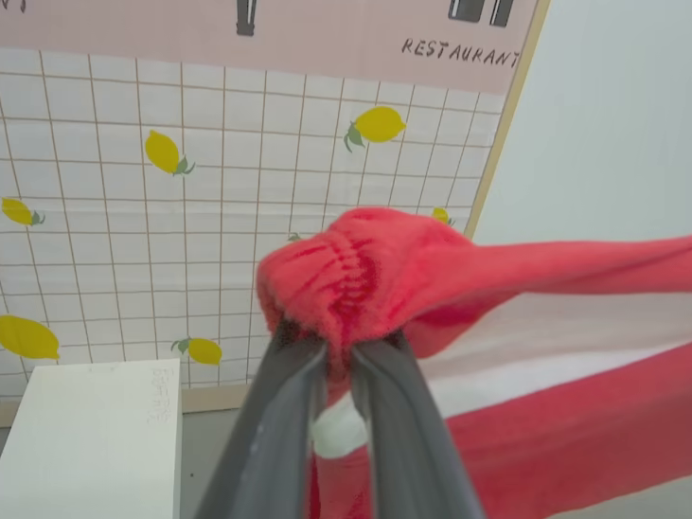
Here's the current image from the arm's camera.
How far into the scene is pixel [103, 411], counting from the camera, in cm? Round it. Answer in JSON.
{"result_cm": 65}
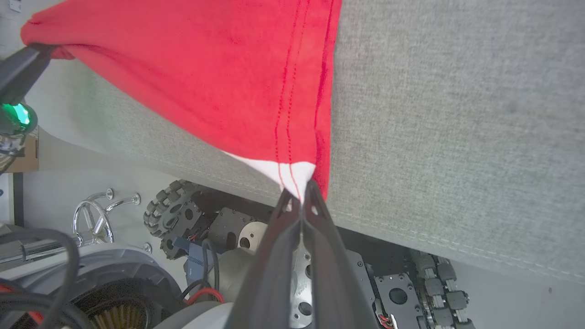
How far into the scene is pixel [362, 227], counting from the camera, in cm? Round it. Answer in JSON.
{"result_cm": 16}
